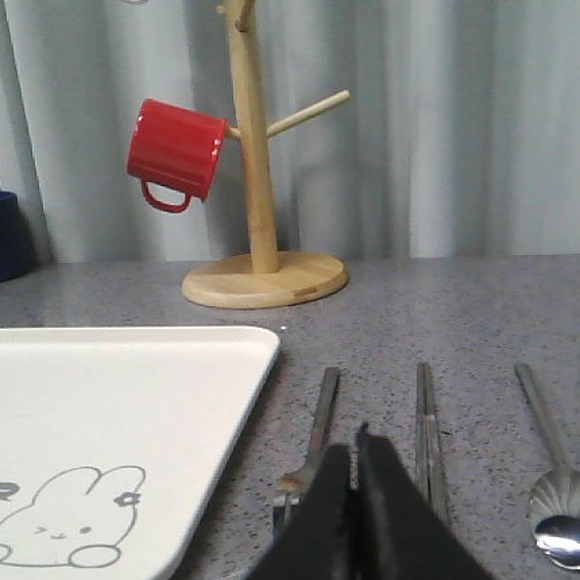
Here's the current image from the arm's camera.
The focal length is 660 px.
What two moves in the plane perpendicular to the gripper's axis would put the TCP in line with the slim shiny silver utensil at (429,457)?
Right: 3.6 centimeters / down: 11.0 centimeters.

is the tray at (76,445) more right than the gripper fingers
No.

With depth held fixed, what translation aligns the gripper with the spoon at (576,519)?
Right: 8.7 centimeters / down: 10.1 centimeters.

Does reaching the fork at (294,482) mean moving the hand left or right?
Left.

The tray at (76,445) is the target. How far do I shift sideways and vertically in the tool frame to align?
Left: 14.5 centimeters / down: 11.8 centimeters.

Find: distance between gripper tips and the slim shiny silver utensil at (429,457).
21.3 centimeters.

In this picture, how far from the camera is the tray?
34.8 centimeters.

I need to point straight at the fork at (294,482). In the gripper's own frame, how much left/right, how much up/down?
Left: 2.6 centimeters / down: 10.0 centimeters.

